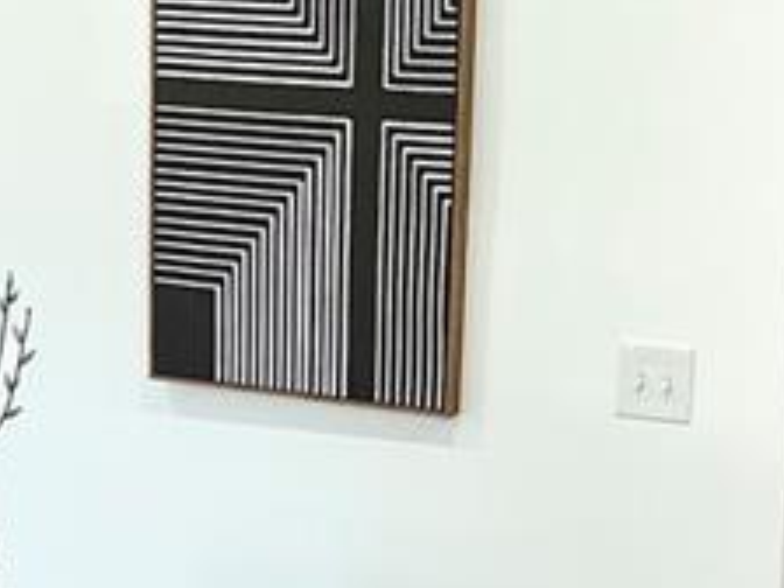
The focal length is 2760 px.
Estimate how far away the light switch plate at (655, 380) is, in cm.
429.7
